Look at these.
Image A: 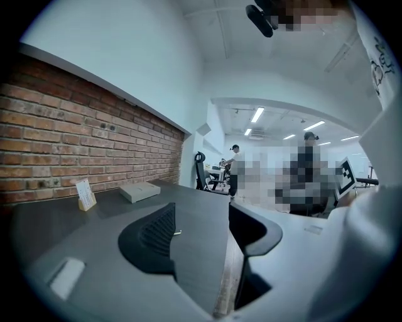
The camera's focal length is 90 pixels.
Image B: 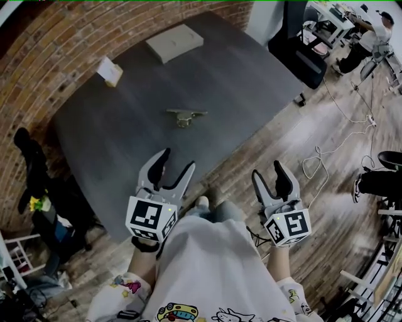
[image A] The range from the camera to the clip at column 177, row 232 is 31.5 cm.
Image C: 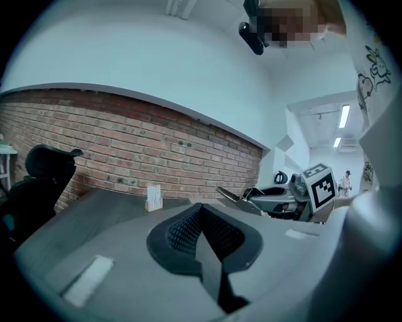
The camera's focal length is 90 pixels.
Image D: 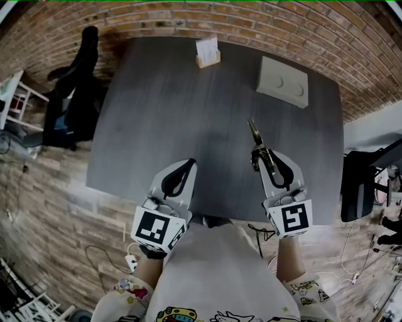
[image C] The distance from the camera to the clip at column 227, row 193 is 24.1 cm.
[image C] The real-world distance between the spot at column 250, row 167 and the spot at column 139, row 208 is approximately 115.9 cm.
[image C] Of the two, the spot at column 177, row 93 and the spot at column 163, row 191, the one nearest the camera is the spot at column 177, row 93.
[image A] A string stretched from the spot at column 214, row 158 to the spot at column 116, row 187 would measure 373.2 cm.
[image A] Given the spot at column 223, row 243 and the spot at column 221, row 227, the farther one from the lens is the spot at column 221, row 227.
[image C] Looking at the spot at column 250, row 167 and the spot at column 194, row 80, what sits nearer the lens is the spot at column 194, row 80.
